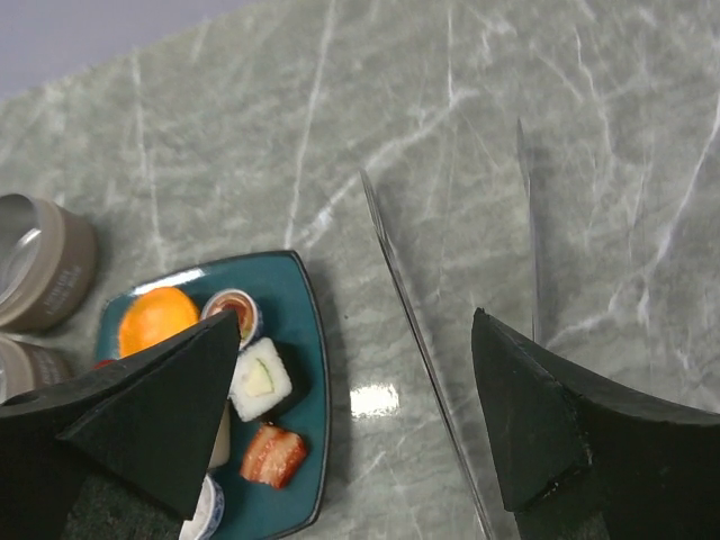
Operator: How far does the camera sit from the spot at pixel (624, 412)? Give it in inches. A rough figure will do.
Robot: The camera is 3 inches from the spot at pixel (624, 412).
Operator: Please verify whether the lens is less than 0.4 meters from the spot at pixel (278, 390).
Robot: yes
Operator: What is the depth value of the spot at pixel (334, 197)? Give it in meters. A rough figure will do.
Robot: I'd estimate 0.34 meters.
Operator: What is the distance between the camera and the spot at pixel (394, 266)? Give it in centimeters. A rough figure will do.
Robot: I'd estimate 30 centimeters.
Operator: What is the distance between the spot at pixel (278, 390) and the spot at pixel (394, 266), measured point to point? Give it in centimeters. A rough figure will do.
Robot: That's roughly 11 centimeters.
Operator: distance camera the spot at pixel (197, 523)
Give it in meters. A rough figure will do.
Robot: It's about 0.24 meters away.
